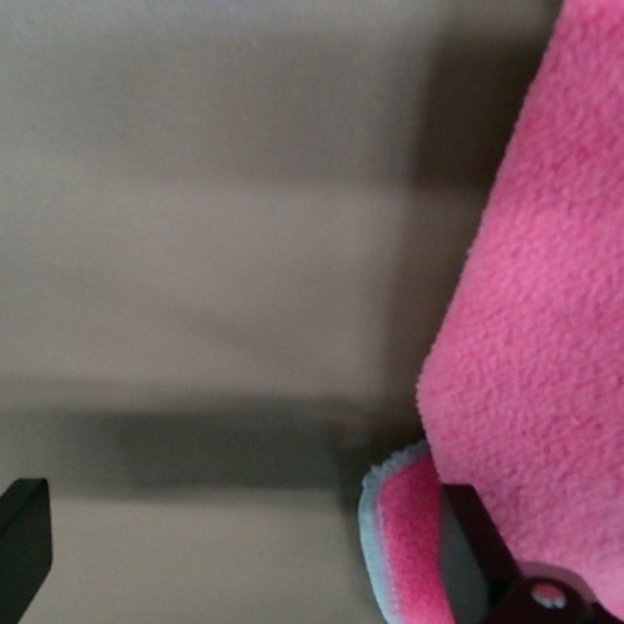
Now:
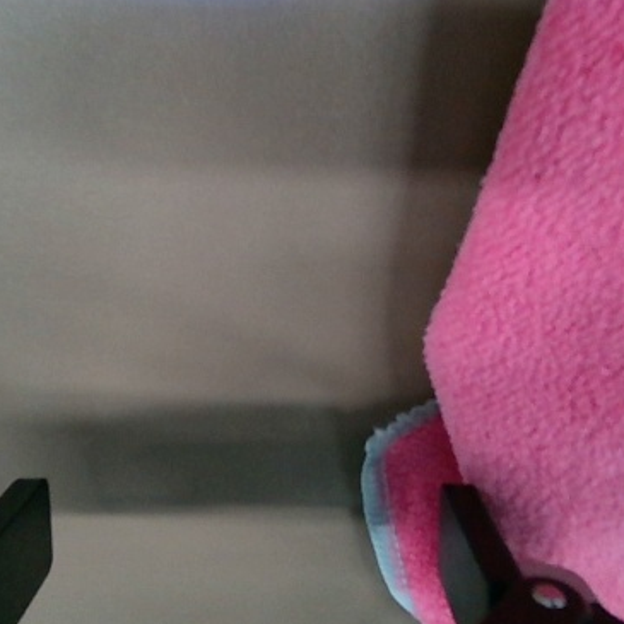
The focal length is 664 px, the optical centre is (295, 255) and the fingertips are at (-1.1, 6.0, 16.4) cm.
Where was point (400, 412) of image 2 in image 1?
[395, 451]
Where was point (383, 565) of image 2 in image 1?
[377, 590]
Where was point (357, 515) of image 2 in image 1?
[353, 538]
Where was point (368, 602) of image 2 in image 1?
[362, 621]
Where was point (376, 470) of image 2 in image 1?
[372, 503]
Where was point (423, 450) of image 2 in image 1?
[414, 485]
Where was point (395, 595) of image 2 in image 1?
[388, 619]
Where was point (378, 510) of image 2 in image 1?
[374, 540]
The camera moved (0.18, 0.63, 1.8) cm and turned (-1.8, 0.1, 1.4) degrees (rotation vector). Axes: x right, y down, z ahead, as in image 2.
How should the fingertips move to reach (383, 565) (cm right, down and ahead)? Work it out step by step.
Same point in image 1: (377, 590)
Lens distortion: small
With the camera's turn undone = (377, 590) rotated by (1.8, -0.1, -1.4) degrees = (382, 562)
Shift in y = 562 − 565 = -3 px, too small to triangulate
Estimated depth ≈ 16.4 cm
Right of the camera = (x − centre x) × depth / focal length = (383 − 295) × 16.4 / 664 = 2.2 cm
Down from the camera = (y − centre y) × depth / focal length = (565 − 255) × 16.4 / 664 = 7.7 cm
Offset = (right, down, depth) − fingertips = (2.2, 7.7, 16.4) − (-1.1, 6.0, 16.4) = (3.3, 1.7, 0.0) cm
Between the fingers? maybe
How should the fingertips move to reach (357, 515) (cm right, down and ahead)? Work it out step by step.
Same point in image 1: (353, 538)
Lens distortion: small
With the camera's turn undone = (353, 538) rotated by (1.8, -0.1, -1.4) degrees = (358, 512)
Shift in y = 512 − 515 = -3 px, too small to triangulate
Estimated depth ≈ 16.8 cm
Right of the camera = (x − centre x) × depth / focal length = (357 − 295) × 16.8 / 664 = 1.6 cm
Down from the camera = (y − centre y) × depth / focal length = (515 − 255) × 16.8 / 664 = 6.6 cm
Offset = (right, down, depth) − fingertips = (1.6, 6.6, 16.8) − (-1.1, 6.0, 16.4) = (2.7, 0.6, 0.4) cm
Between the fingers? maybe
